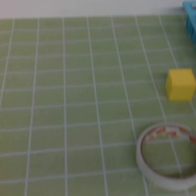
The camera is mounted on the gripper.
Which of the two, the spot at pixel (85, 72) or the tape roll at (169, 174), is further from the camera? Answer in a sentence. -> Checking the spot at pixel (85, 72) against the tape roll at (169, 174), the farther from the camera turns out to be the spot at pixel (85, 72).
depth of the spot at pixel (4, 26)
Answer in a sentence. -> The spot at pixel (4, 26) appears at a camera distance of 25.1 in.
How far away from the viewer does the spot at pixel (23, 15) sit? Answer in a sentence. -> The estimated depth of the spot at pixel (23, 15) from the camera is 25.7 in.
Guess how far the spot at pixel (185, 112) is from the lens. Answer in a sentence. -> The camera is separated from the spot at pixel (185, 112) by 18.3 in.
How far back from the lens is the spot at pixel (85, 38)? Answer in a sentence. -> The depth of the spot at pixel (85, 38) is 23.8 in.
